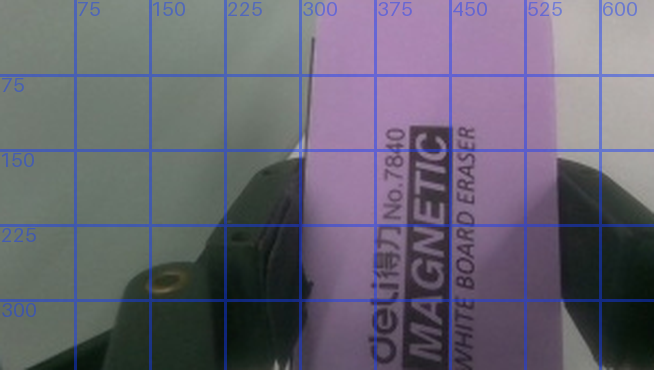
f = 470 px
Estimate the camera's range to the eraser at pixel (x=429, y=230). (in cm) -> Roughly 7.8 cm from the viewpoint.
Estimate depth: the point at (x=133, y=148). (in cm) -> That's 12.7 cm.
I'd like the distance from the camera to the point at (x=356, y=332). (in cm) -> Estimated at 7.8 cm.
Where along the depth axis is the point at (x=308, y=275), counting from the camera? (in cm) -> Looks like 8.1 cm.
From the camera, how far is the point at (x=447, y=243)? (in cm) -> Around 7.7 cm.
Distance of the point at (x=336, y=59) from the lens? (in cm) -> It's roughly 8.6 cm from the lens.
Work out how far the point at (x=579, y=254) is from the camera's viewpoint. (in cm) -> Approximately 7.4 cm.
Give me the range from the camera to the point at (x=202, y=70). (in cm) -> It's about 13.7 cm away.
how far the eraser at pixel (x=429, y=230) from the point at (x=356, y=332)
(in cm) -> Looks like 2.1 cm.
